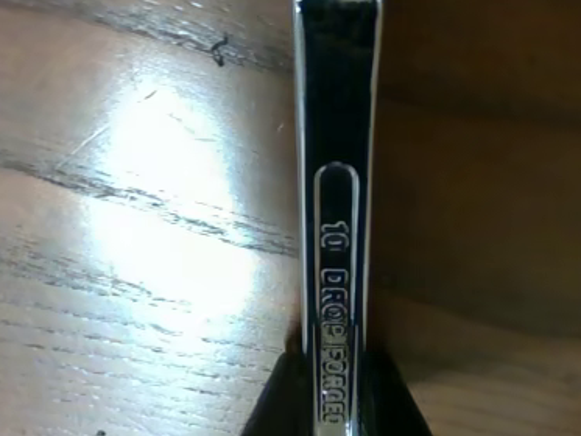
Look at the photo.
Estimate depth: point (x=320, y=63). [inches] I'd say 2.6 inches.
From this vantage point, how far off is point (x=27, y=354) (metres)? 0.108 metres or so.
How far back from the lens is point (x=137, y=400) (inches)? Roughly 4.4 inches from the viewpoint.
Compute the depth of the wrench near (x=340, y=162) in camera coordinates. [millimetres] Approximately 71 millimetres.
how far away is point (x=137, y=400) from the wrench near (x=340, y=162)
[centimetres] My estimate is 7.4 centimetres.
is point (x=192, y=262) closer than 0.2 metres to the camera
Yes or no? Yes
